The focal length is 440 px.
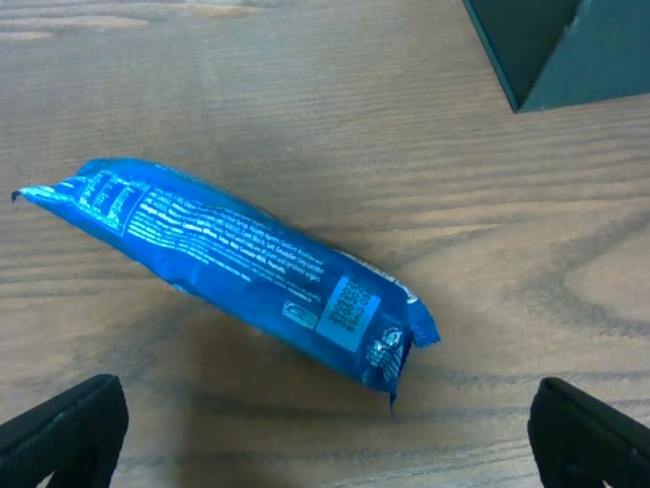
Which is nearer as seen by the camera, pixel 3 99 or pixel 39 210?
pixel 39 210

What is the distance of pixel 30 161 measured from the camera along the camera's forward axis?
0.24m

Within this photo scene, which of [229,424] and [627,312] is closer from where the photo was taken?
[229,424]

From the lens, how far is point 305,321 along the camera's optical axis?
16.6cm

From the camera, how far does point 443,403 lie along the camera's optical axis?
0.614 feet

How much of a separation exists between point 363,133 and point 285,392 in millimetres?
143

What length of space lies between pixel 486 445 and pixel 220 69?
24.4cm

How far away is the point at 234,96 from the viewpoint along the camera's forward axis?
0.26 meters

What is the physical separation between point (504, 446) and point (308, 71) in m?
0.22

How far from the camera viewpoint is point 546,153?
24.0cm

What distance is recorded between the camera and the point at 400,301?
164mm

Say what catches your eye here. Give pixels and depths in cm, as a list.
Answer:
- blue packet (226,271): 17.5 cm
- container (620,49): 20.7 cm

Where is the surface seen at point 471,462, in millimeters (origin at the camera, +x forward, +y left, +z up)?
(178, -60, -89)

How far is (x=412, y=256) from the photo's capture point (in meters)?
0.21

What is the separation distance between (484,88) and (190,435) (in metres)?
0.24

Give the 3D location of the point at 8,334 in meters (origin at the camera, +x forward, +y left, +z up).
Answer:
(0.198, 0.144, -0.041)

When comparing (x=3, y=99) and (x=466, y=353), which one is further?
(x=3, y=99)

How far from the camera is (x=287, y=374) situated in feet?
0.63
